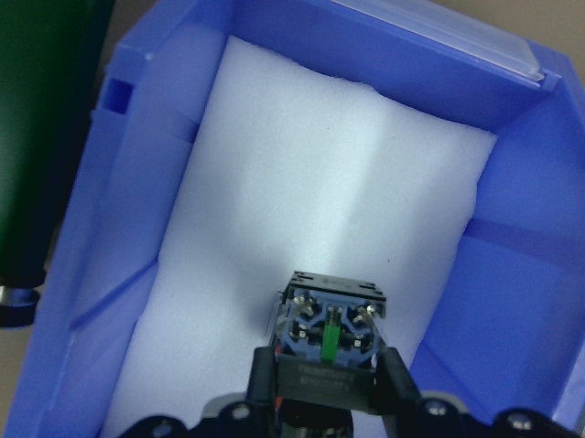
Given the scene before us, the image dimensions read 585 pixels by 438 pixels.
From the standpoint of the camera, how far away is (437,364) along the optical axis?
24.8 centimetres

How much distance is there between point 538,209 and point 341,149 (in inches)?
4.27

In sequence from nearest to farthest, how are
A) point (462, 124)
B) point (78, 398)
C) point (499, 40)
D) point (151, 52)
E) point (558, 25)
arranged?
point (151, 52) < point (78, 398) < point (499, 40) < point (462, 124) < point (558, 25)

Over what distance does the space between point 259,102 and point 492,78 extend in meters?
0.126

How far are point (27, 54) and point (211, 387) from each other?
8.04 inches

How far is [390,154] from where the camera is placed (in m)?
0.255

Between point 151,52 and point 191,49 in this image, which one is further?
point 191,49

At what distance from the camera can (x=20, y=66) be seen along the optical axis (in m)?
0.198

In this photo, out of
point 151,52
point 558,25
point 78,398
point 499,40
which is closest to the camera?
point 151,52

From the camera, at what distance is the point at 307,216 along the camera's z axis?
255mm

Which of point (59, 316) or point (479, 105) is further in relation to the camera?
point (479, 105)

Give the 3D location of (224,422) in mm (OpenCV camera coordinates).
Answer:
(-17, 52, 108)

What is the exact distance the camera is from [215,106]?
0.800 ft

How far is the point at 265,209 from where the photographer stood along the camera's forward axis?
253mm

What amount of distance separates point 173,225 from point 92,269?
98 mm

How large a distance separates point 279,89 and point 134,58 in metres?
0.119

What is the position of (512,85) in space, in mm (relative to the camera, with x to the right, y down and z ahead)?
(116, -71, 224)

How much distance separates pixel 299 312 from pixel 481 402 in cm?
11.0

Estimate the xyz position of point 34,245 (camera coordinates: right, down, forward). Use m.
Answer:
(-0.129, 0.013, 0.212)

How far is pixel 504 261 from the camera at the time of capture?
220 mm

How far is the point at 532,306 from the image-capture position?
192 mm

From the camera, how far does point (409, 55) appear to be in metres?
0.223

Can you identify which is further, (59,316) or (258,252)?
(258,252)
